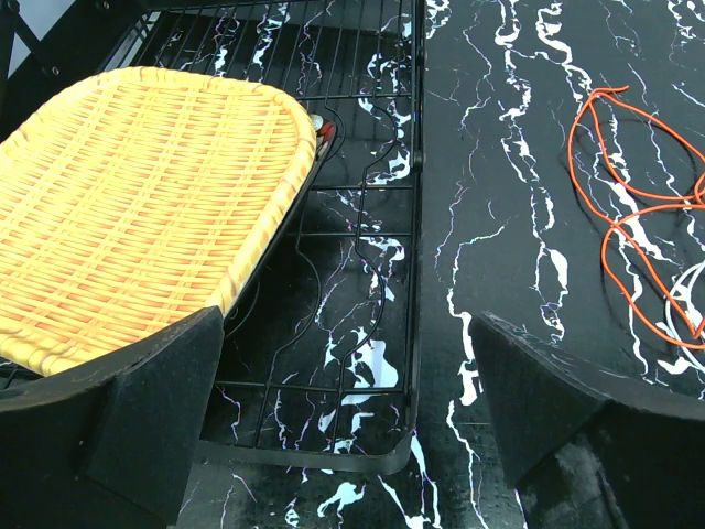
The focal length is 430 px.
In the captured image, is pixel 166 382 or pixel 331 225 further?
pixel 331 225

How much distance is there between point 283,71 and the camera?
1.208ft

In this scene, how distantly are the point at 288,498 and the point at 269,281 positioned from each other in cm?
11.8

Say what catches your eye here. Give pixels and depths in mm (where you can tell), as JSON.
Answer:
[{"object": "yellow woven mat", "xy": [133, 198], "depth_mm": 240}, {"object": "black wire tray", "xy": [375, 220]}]

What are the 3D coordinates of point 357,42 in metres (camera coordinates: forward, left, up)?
(0.382, -0.003, 0.202)

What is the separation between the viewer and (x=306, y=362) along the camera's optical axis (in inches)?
9.13

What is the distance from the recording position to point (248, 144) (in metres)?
0.247

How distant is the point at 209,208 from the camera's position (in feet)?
0.737

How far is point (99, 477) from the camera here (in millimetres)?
74

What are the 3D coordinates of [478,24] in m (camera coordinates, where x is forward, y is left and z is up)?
(0.397, -0.116, 0.228)

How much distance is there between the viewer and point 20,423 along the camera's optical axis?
55mm

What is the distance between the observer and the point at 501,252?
0.869ft

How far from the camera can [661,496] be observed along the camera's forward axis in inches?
2.54

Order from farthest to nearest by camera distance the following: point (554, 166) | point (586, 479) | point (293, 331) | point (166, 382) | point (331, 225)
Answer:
point (554, 166) → point (331, 225) → point (293, 331) → point (166, 382) → point (586, 479)

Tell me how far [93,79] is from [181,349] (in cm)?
26.7

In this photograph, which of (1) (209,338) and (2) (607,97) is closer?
(1) (209,338)

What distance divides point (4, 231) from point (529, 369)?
264 mm

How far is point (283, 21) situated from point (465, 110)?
0.203 metres
